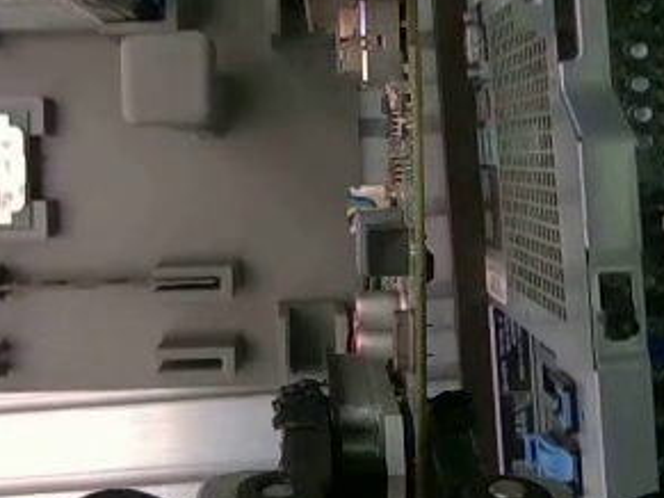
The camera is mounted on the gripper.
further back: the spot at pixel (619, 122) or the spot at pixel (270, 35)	the spot at pixel (270, 35)
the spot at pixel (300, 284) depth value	42.7cm
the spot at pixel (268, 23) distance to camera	41.4cm
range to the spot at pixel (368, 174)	43.0cm
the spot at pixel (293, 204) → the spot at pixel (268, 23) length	8.6cm
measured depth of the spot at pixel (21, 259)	42.2cm
